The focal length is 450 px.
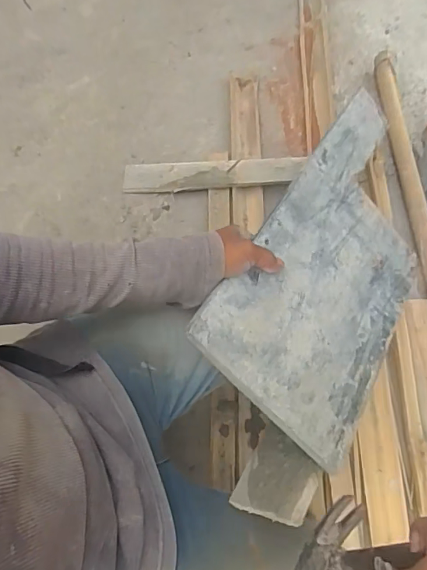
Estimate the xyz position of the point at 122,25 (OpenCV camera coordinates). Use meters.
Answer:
(-0.224, -0.596, 1.096)

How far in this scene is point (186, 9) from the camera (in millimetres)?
1137

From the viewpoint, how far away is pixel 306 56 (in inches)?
42.96

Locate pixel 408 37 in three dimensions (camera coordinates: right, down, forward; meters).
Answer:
(0.451, -0.576, 1.193)

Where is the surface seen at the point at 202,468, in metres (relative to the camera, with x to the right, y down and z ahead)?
(-0.025, 0.339, 0.787)

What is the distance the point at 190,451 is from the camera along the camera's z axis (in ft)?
2.645

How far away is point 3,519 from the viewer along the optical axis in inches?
10.22

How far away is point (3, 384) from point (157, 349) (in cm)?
19.4

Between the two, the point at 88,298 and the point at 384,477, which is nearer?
the point at 88,298

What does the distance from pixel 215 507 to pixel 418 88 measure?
39.45 inches

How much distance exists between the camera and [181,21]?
1114mm

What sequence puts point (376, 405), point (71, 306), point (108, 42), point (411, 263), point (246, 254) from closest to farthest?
1. point (71, 306)
2. point (246, 254)
3. point (411, 263)
4. point (376, 405)
5. point (108, 42)

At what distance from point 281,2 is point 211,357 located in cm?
102.7

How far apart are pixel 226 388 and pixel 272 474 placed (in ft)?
0.938

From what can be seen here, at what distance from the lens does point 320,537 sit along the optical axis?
413mm

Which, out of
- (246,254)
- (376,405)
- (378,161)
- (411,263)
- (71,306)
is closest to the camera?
(71,306)

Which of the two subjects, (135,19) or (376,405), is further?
(135,19)

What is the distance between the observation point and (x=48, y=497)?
33.5cm

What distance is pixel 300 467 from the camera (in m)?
0.533

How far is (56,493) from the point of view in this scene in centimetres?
34.8

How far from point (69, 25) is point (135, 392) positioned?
0.956m

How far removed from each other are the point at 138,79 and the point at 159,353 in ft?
2.481

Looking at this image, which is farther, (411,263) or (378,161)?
(378,161)
